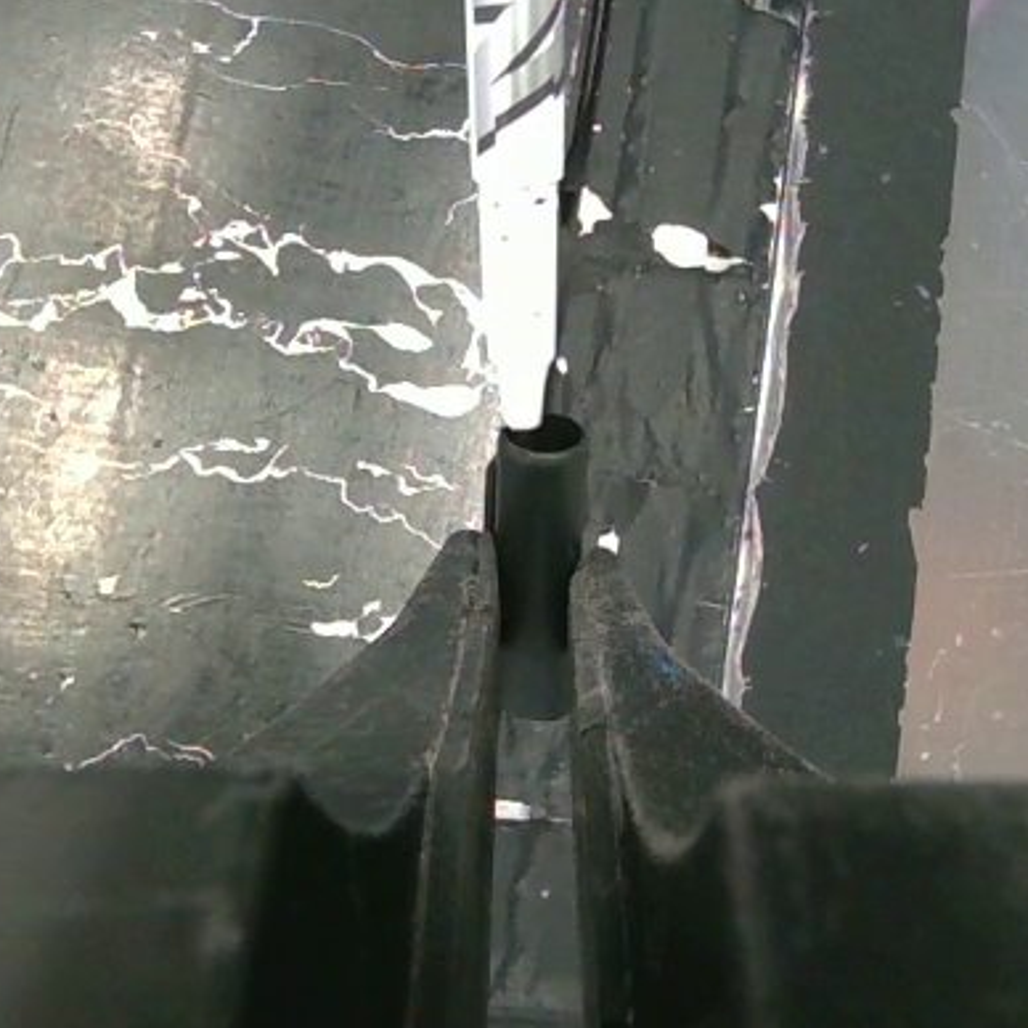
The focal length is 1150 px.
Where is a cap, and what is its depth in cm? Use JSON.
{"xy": [536, 496], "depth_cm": 13.5}
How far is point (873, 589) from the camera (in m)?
0.338
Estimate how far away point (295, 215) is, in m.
0.312
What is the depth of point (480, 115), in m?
0.117
